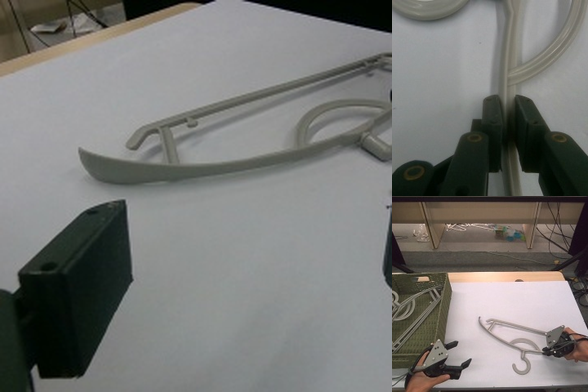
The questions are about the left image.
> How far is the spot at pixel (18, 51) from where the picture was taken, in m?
1.605 meters.
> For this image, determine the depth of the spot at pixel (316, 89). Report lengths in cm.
37.9 centimeters.
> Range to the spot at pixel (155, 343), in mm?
184 millimeters.
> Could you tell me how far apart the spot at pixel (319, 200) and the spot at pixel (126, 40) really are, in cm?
38.1 centimeters.
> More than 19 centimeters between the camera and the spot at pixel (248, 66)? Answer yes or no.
Yes.
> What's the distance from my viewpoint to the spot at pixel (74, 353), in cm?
7.1 centimeters.
